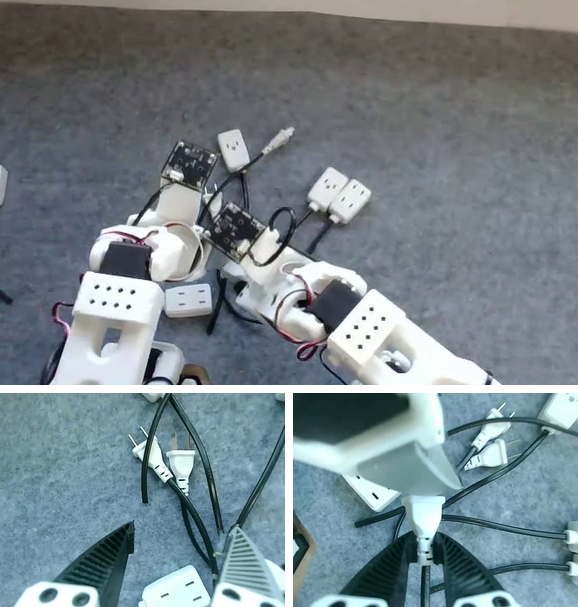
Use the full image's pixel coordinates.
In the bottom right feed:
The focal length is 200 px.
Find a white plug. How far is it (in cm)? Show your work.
Location: (423, 520)
Edge pixels: (422, 565), (423, 496)
Span in the image = √((423 - 422)² + (565 - 496)²) = 69 px
Physical span ≈ 4.0 cm
Distance = focal length × physical span / span in the image = 200 × 4.0 / 69 = 11.6 cm
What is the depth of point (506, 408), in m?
0.199
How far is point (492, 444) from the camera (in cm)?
18.4
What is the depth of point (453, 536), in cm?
17.6
